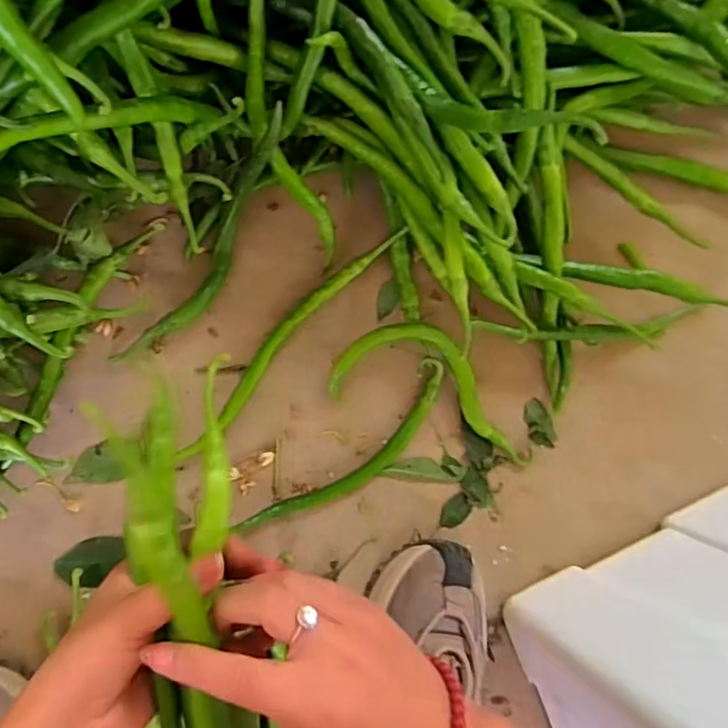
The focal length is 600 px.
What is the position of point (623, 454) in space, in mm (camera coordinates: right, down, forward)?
(224, 82, 598)

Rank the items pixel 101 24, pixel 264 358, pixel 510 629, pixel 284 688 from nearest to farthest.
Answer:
pixel 284 688 < pixel 101 24 < pixel 264 358 < pixel 510 629

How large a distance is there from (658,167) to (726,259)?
0.349 feet

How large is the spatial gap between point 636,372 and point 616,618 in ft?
0.70

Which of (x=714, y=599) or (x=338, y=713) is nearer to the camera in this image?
(x=338, y=713)

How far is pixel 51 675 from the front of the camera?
25.2cm

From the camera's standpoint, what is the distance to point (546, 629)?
0.50 metres

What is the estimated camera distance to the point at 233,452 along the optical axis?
1.543 feet

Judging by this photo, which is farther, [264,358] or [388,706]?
[264,358]

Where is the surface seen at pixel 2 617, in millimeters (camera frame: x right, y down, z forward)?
(-284, 198, 421)

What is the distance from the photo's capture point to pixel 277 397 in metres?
0.48

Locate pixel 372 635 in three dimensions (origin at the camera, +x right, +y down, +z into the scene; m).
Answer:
(0.000, 0.120, 0.270)

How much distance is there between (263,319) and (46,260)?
17.0cm

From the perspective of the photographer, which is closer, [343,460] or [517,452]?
[343,460]

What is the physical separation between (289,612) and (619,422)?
428 mm

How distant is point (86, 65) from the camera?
335mm

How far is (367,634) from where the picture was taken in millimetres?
267

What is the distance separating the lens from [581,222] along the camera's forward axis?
574mm

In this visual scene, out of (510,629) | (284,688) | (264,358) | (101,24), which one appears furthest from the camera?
(510,629)

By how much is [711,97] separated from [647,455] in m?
0.30

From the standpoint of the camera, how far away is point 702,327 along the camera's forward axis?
604 mm

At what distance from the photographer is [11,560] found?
419 mm

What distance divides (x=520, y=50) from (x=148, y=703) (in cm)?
45.0
